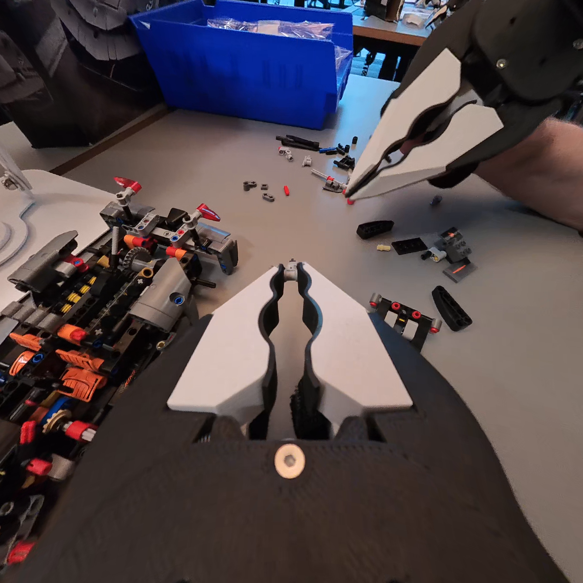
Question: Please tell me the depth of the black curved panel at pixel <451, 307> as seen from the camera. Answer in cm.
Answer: 20.3

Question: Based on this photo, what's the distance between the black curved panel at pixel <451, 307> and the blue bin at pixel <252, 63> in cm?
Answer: 39.6

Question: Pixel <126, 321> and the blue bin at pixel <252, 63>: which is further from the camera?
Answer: blue bin at pixel <252, 63>

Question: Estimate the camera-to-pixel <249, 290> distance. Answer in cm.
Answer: 10.8

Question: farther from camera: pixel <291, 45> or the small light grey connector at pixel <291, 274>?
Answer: pixel <291, 45>

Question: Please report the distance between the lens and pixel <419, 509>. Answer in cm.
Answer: 4.3

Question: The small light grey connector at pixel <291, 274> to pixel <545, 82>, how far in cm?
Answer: 19.2

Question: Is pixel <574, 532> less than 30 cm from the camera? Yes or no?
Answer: yes

